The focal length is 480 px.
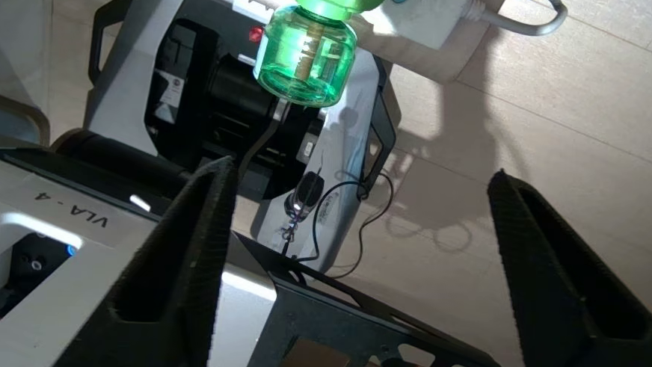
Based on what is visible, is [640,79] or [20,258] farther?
[640,79]

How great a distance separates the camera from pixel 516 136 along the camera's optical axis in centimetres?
117.4

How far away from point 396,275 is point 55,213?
1200 mm

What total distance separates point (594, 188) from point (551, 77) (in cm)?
32.7

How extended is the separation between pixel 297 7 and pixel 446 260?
4.156 feet

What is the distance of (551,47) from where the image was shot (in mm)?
1050

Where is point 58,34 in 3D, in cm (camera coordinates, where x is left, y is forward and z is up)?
(66.2, 119.9, 36.7)

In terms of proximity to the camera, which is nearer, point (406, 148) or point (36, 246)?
point (36, 246)

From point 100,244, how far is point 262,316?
0.482 ft

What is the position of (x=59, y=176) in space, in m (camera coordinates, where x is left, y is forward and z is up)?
(0.232, 0.417, 0.006)

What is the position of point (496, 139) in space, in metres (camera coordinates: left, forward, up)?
(-0.412, 1.186, 0.106)

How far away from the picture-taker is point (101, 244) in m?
0.372

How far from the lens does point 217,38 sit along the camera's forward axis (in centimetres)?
90.5

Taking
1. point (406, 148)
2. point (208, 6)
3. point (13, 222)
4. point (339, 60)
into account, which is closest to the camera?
point (339, 60)

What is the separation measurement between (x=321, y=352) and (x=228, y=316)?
10.1 cm

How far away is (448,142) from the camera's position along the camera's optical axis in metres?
1.208

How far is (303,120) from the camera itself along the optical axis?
3.267 feet

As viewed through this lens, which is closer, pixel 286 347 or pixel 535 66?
pixel 286 347

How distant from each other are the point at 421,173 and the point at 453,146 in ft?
0.361

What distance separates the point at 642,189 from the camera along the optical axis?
3.903 ft

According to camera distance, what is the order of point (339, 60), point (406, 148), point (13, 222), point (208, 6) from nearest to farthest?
point (339, 60), point (13, 222), point (208, 6), point (406, 148)

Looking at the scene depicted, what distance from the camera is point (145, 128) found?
99.7 cm

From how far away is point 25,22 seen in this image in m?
1.198
